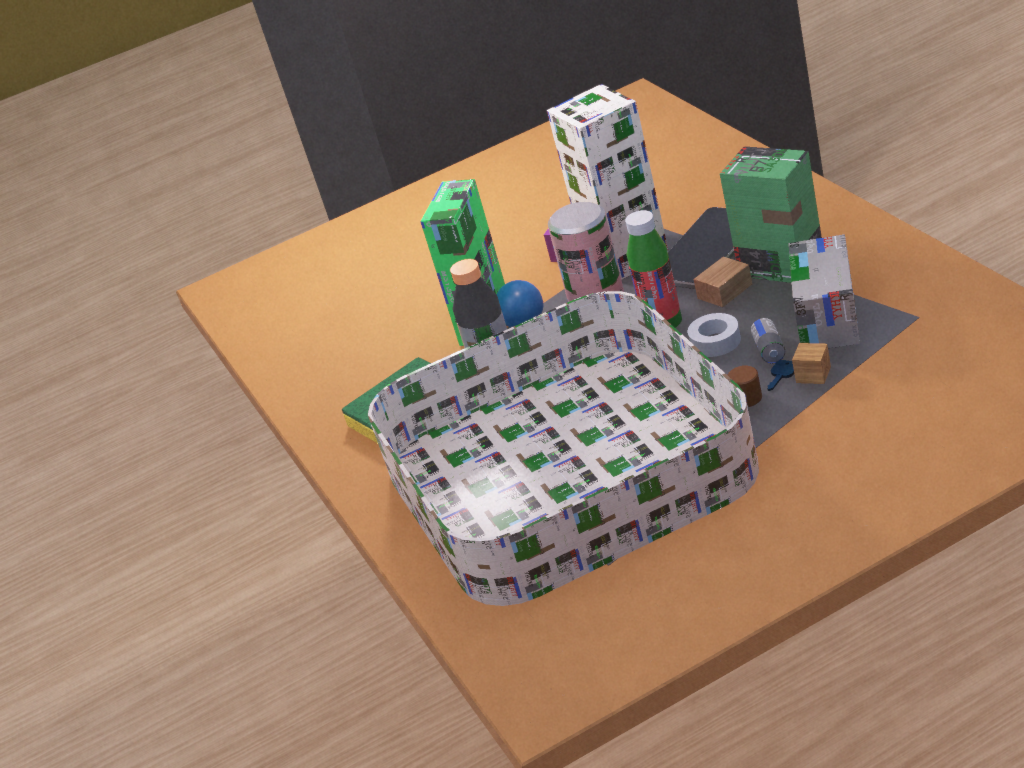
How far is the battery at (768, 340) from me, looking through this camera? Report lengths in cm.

172

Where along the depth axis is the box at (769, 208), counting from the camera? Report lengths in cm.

179

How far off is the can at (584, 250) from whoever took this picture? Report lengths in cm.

182

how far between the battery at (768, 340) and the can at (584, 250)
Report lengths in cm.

24

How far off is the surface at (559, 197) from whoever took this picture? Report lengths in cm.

213

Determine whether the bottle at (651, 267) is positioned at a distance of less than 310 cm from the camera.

Yes

